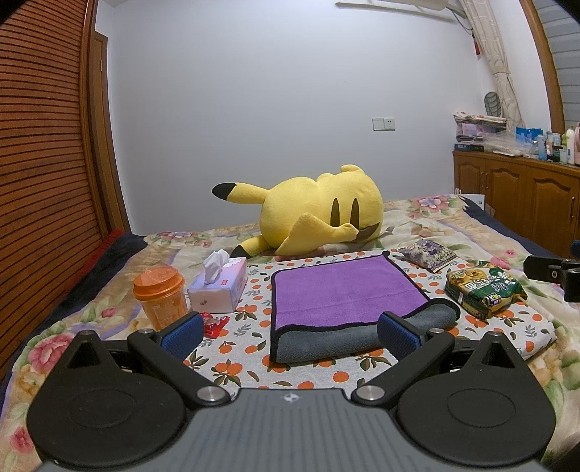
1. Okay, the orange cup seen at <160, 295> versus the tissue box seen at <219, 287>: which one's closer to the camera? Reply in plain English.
Between the orange cup seen at <160, 295> and the tissue box seen at <219, 287>, the one that comes first in depth is the orange cup.
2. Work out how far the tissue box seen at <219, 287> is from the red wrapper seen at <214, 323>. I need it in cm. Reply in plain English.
In the real scene, the tissue box seen at <219, 287> and the red wrapper seen at <214, 323> are separated by 7.2 cm, point to point.
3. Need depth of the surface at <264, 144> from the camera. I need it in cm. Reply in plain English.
Measured from the camera, the surface at <264, 144> is 169.9 cm away.
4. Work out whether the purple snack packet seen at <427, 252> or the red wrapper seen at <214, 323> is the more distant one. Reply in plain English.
Ranking the purple snack packet seen at <427, 252> and the red wrapper seen at <214, 323> by depth, the farther comes out as the purple snack packet.
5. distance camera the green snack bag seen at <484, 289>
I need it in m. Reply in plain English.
The camera is separated from the green snack bag seen at <484, 289> by 0.387 m.
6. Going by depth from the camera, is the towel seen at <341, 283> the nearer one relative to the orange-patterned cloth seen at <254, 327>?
no
